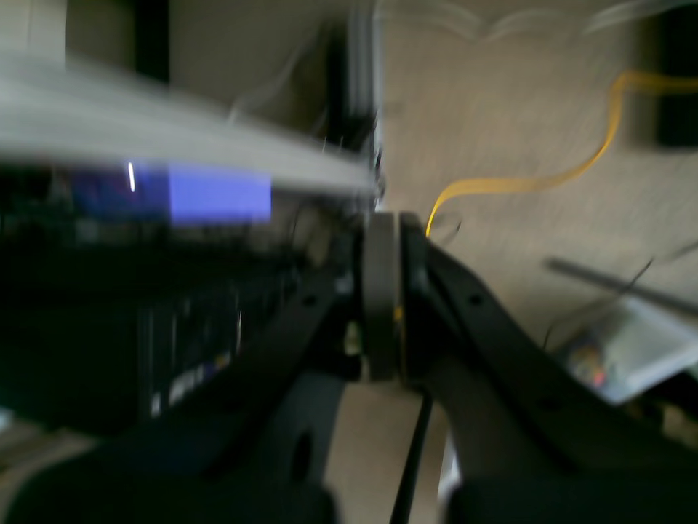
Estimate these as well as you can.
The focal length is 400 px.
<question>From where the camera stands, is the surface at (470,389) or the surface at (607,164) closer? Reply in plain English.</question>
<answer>The surface at (470,389), by the look of it.</answer>
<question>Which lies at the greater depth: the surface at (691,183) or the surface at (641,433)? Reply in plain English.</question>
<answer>The surface at (691,183).</answer>
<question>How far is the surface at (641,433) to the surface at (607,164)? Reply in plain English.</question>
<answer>Best guess: 78.8 centimeters.</answer>
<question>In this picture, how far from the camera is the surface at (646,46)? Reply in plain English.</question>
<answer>Around 62.7 centimeters.</answer>
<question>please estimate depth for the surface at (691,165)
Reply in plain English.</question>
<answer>63.4 centimeters, roughly.</answer>
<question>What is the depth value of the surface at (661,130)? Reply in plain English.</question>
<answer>The camera is 64.0 centimeters from the surface at (661,130).</answer>
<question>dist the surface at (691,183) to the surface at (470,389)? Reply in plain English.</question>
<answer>My estimate is 82.9 centimeters.</answer>
